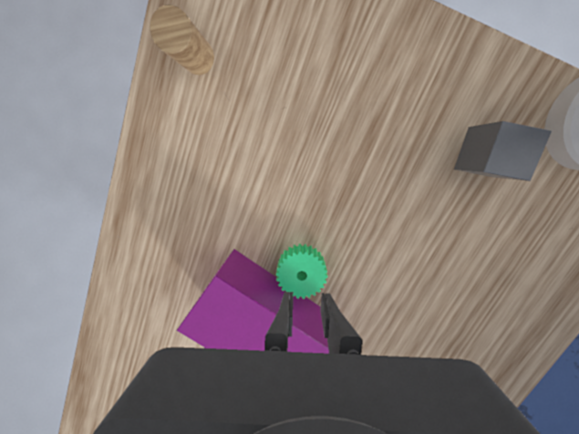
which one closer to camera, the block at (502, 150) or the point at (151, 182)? block at (502, 150)
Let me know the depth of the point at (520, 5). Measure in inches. 37.8
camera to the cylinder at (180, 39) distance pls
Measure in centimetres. 17.7
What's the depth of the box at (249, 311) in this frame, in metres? 0.215
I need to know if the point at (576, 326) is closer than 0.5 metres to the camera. yes
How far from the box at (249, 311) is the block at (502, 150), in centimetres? 25.1
